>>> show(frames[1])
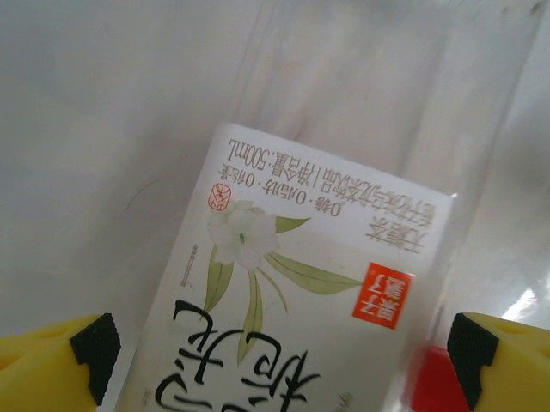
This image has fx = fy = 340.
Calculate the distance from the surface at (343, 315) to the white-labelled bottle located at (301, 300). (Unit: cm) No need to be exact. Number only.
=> 1
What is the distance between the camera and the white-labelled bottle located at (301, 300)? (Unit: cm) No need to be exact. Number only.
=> 7
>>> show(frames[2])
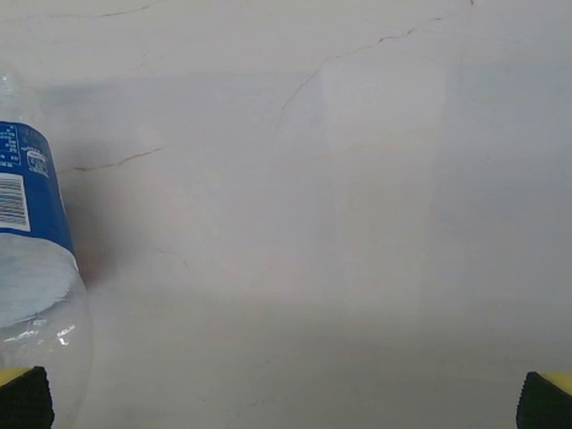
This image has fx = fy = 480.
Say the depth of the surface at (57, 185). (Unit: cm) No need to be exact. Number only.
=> 21
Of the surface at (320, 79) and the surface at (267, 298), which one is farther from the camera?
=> surface at (320, 79)
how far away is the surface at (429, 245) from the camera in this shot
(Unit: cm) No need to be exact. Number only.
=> 19
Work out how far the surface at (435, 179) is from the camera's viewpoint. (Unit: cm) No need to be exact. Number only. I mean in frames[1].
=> 12
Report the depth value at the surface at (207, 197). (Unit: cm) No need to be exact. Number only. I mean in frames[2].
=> 23
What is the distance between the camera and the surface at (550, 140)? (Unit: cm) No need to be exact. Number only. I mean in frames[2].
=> 22
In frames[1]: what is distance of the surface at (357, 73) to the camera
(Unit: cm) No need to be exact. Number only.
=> 12
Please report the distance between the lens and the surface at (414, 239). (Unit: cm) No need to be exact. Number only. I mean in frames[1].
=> 7
